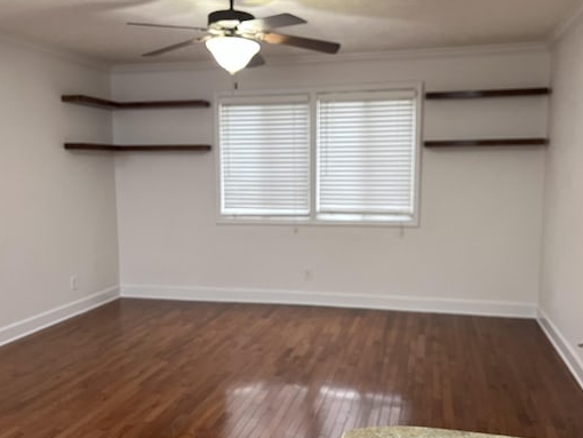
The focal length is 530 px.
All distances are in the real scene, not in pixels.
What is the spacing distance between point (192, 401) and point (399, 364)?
154cm

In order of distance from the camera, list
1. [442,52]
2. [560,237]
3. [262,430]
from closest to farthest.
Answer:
[262,430], [560,237], [442,52]

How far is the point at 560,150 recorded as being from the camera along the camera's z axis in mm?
4335

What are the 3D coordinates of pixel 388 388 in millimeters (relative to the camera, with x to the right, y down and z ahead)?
(636, 1114, 3472)

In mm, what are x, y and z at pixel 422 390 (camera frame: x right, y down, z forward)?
(850, 1114, 3423)

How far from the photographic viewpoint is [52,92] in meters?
4.99

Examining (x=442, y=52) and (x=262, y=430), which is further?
(x=442, y=52)

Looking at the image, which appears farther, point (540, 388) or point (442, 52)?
point (442, 52)

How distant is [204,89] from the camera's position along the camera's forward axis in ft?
18.8

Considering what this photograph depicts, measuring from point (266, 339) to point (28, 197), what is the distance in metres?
2.42

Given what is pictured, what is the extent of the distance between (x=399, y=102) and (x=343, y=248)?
5.13ft

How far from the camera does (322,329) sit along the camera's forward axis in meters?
4.75

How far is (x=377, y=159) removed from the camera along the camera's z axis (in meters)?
5.37

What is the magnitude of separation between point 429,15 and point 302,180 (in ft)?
7.14

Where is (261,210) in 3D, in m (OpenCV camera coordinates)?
(-0.32, -0.08, 5.74)

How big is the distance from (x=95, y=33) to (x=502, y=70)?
11.9ft

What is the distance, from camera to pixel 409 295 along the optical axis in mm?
5377

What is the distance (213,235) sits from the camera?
19.1 ft

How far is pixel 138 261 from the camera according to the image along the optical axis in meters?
6.05

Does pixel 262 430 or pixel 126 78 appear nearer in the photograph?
pixel 262 430

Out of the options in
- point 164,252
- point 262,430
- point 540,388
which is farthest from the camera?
point 164,252

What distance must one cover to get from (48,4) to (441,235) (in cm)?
384

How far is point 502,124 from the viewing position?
5.02 m
